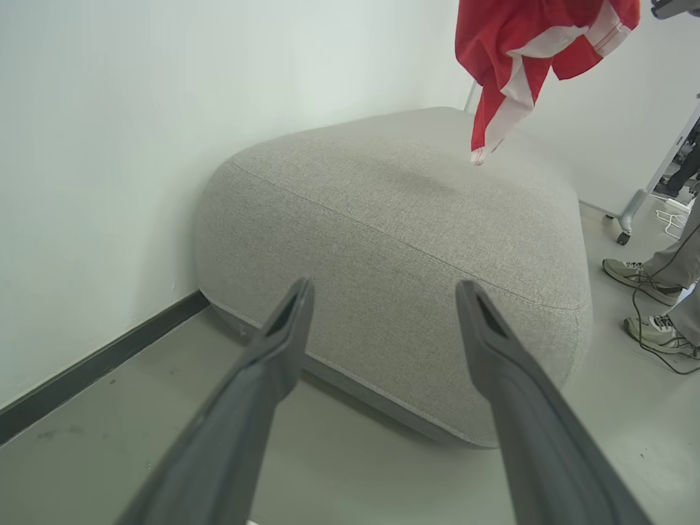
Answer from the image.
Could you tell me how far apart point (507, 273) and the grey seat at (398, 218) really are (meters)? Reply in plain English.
From point (507, 273) to the grey seat at (398, 218) it is 0.146 m.

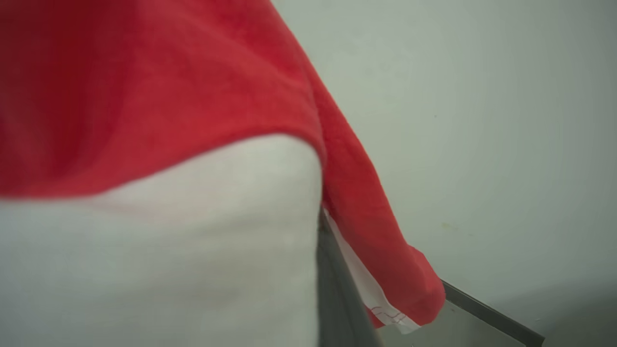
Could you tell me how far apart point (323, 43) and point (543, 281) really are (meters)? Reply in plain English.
From point (323, 43) to point (543, 281) it is 0.652 m.

